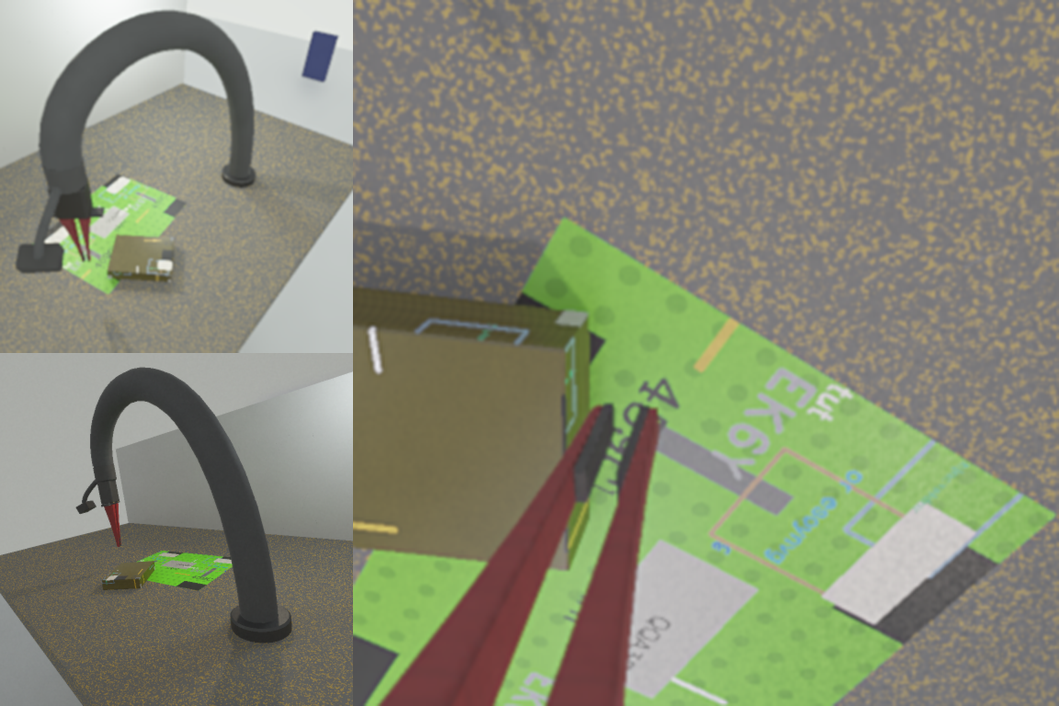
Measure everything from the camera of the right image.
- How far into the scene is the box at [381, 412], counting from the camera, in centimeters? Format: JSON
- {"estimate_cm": 20.2}
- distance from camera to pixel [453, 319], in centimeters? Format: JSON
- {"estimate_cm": 19.2}
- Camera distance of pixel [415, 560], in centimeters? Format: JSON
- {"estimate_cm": 27.8}
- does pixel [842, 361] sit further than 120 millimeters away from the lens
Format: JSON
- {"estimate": true}
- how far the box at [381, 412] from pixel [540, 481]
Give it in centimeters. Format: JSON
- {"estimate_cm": 5.5}
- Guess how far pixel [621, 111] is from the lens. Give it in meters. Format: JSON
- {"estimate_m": 0.164}
